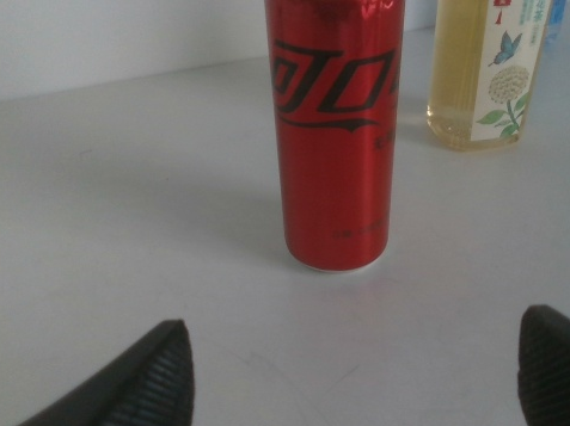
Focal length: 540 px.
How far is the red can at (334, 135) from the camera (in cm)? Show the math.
Real size: about 5.2 cm
Endpoints: (276, 135), (394, 135)
Size in the image = 394 - 276 = 118 px
Distance from the camera = focal length * real size / size in the image = 540 * 5.2 / 118 = 23.8 cm
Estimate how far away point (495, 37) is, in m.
0.330
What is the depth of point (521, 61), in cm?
34.3
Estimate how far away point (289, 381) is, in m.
0.232
